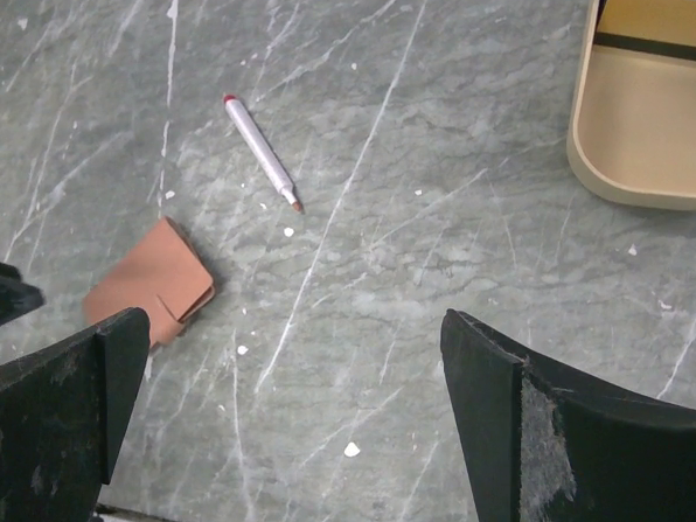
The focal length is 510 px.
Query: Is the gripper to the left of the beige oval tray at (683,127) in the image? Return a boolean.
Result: true
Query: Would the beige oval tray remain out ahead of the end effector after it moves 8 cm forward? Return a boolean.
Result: true
